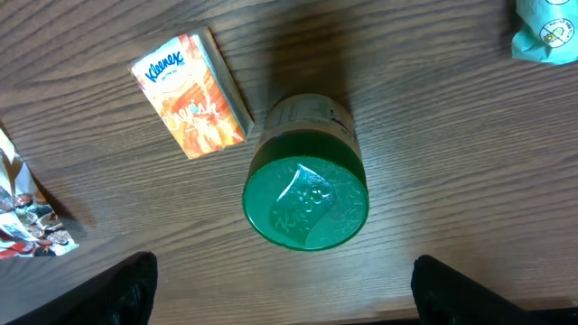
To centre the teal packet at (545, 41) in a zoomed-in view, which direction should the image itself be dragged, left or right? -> left
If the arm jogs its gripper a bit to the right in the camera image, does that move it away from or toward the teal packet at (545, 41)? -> toward
